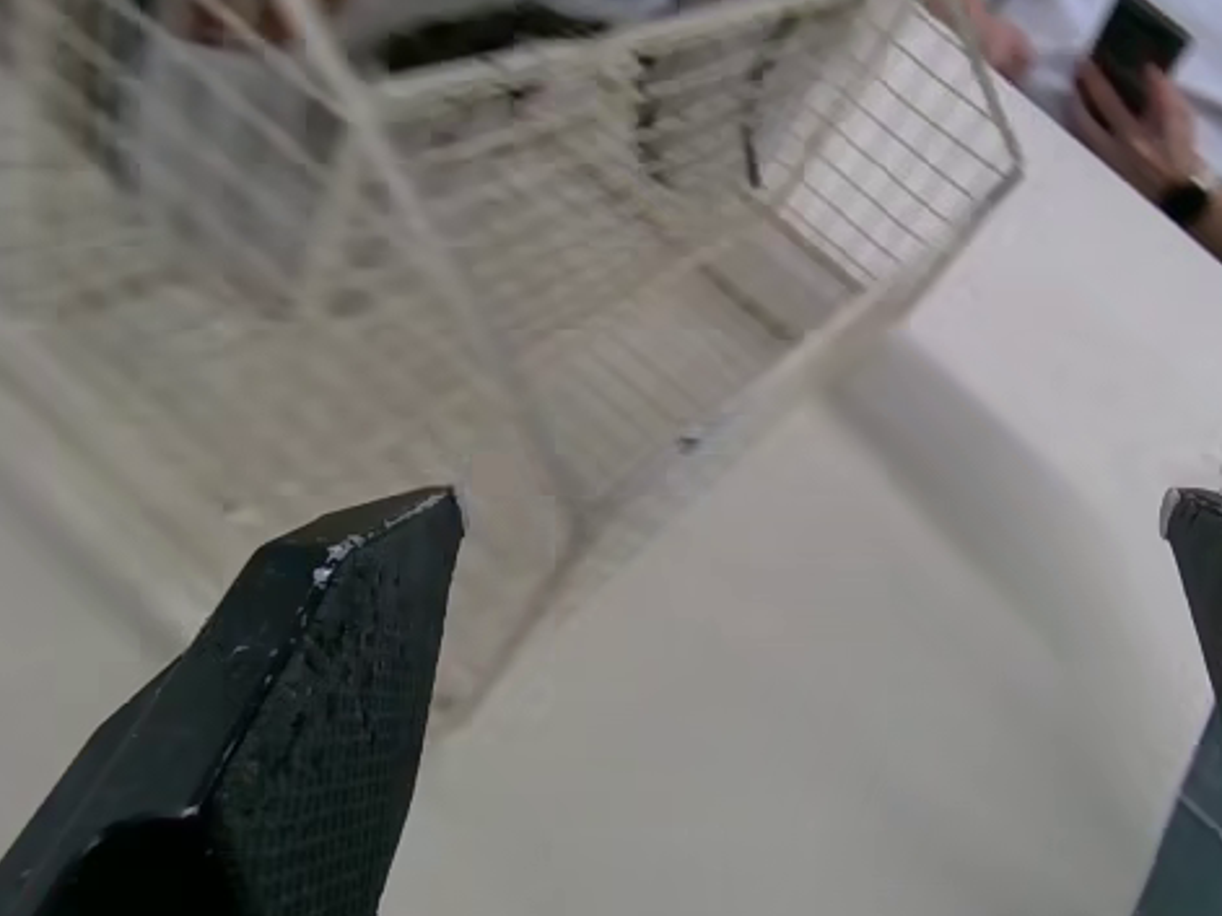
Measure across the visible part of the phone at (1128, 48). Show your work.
Physical size ≈ 6.0 cm
Opposite edges: (1103, 31), (1163, 71)
Size in the image = √((1163 - 1103)² + (71 - 31)²) = 72 px
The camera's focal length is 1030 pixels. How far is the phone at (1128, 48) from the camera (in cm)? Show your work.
Depth = focal length · physical size / size in the image = 1030 · 6.0 / 72 = 85.8 cm
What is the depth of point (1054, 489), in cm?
43.7
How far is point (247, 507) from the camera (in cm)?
25.8
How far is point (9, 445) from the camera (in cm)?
24.0
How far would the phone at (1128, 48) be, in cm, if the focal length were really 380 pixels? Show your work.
Depth = focal length · physical size / size in the image = 380 · 6.0 / 72 = 31.7 cm
